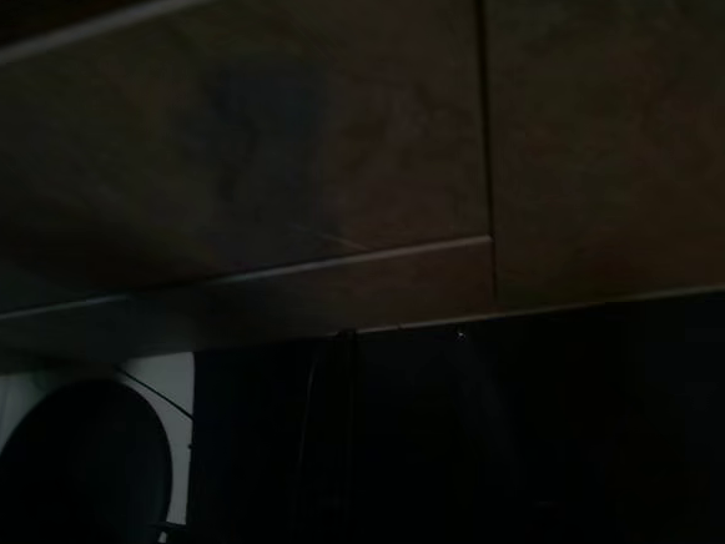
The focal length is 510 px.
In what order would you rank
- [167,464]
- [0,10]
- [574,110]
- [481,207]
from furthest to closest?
[167,464] → [481,207] → [574,110] → [0,10]

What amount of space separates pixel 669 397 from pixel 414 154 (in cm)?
47.5

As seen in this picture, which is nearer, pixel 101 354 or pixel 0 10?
pixel 0 10

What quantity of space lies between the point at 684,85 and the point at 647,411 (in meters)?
0.444

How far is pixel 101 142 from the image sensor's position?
261mm

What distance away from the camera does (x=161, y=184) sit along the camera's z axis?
300mm

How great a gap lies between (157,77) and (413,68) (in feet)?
0.370

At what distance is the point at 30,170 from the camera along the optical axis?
280mm

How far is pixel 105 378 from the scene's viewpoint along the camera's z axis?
758 mm

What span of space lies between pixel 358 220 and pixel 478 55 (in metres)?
0.158

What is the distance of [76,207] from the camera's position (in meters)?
0.319

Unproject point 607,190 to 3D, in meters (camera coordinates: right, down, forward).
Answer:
(0.160, -0.054, 0.328)

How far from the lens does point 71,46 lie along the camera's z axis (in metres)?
0.203

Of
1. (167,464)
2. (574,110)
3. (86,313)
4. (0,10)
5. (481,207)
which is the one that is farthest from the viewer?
(167,464)

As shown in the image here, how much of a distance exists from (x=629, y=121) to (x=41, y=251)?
15.85 inches

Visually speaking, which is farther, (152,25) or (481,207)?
(481,207)

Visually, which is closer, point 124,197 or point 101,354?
point 124,197

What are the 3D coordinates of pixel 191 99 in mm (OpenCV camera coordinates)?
(-80, -81, 235)

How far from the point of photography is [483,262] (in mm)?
448

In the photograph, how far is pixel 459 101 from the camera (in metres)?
0.247

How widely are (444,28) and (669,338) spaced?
0.526 metres

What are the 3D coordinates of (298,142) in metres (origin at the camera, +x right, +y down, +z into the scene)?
(-0.034, -0.069, 0.270)

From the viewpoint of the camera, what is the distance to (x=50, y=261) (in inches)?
15.50
